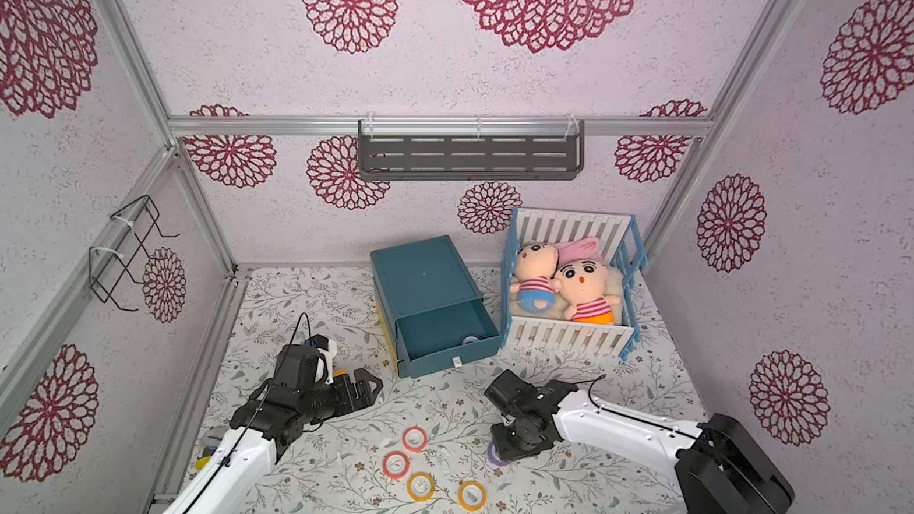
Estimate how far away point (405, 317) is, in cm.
84.8
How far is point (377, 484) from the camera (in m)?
0.857
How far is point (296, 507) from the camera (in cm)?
83.0
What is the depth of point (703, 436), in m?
0.479
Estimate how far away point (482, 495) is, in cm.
83.6
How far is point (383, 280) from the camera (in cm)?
90.7
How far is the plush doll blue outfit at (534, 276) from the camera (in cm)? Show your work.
Physical size: about 17.1 cm
Endpoints: (531, 311), (538, 242)
Apparent size = sqrt((538 - 531)^2 + (311 - 242)^2) = 69 px
Focal length: about 430 px
Depth = focal length * physical size / apparent size = 430 * 17.1 / 69 = 106.6 cm
